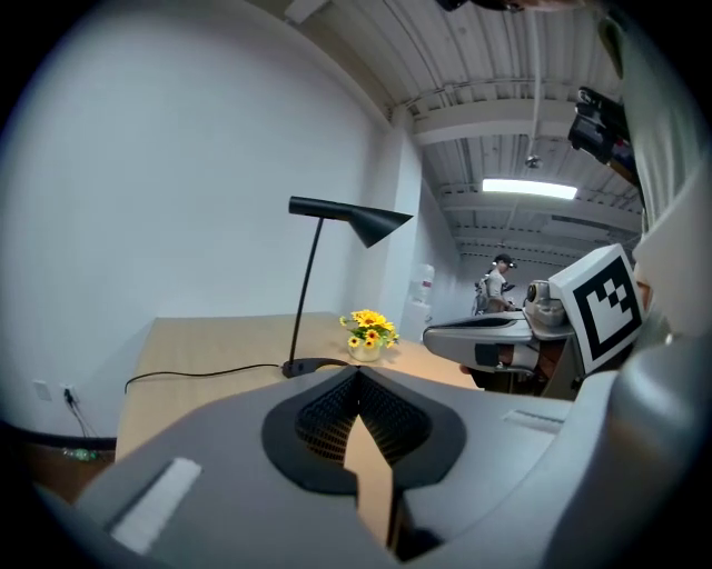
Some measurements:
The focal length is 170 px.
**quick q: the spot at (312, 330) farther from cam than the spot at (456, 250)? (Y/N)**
N

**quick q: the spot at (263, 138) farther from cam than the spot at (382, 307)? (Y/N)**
N

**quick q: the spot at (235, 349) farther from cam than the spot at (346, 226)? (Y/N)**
N

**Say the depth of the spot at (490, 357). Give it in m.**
0.107 meters

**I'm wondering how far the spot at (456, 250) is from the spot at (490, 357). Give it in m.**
5.406 meters

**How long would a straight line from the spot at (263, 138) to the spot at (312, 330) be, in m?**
0.975 meters

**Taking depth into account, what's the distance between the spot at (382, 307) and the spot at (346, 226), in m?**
0.666 meters

